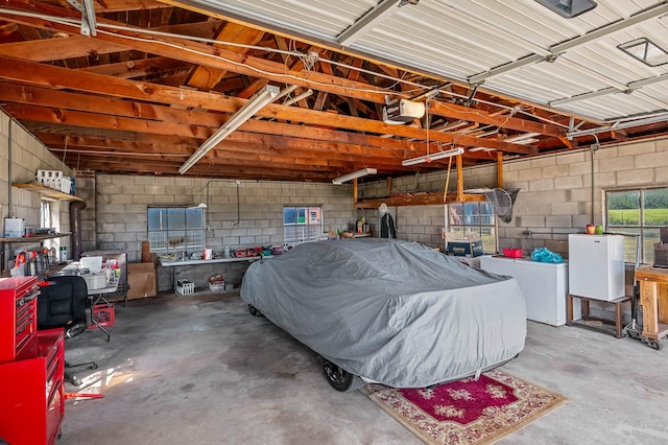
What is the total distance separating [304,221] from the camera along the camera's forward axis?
965 centimetres

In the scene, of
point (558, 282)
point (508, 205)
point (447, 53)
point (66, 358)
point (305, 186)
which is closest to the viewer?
point (447, 53)

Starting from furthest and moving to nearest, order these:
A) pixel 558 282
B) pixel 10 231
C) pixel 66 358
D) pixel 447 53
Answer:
pixel 558 282, pixel 66 358, pixel 10 231, pixel 447 53

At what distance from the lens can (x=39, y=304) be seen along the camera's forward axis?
11.4 feet

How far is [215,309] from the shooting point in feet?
20.1

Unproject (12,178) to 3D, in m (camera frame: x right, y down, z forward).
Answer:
(-3.14, -0.43, 3.43)

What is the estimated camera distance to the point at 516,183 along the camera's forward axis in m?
6.04

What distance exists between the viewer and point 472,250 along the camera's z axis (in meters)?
6.24

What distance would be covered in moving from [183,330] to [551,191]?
5944 millimetres

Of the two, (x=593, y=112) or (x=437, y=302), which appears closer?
(x=437, y=302)

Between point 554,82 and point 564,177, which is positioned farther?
point 564,177

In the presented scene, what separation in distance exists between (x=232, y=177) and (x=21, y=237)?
5.34 meters

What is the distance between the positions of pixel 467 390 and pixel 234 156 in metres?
4.52

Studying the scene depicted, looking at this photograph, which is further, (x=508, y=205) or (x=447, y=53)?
(x=508, y=205)

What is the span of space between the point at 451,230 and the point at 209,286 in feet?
18.2

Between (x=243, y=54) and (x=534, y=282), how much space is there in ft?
15.9

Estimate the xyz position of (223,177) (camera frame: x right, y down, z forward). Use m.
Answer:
(-2.60, -1.07, 8.30)

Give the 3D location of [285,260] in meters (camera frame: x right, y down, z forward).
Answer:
(-0.65, 0.51, 4.70)

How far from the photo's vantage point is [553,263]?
495 cm

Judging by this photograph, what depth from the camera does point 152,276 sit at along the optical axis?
282 inches

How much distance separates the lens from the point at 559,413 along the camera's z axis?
2715 millimetres

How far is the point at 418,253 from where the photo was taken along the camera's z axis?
390cm

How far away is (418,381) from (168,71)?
3.59m
